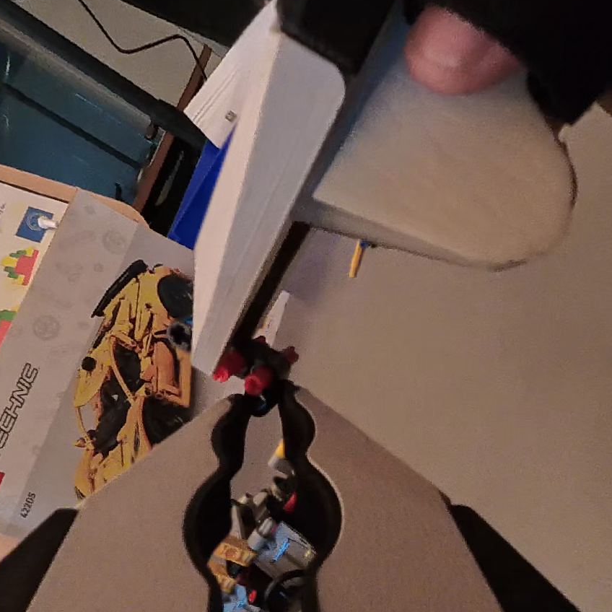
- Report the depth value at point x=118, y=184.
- Estimated at 4.355m.
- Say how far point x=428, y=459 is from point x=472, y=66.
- 0.172m or so.
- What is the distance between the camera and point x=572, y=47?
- Point x=572, y=47 sits about 0.094m away.
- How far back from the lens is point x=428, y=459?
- It's roughly 0.238m from the lens.
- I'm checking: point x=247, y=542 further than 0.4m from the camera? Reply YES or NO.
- NO
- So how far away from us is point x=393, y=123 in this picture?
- Close to 0.110m.
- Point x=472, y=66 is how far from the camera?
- It's about 0.101m away.
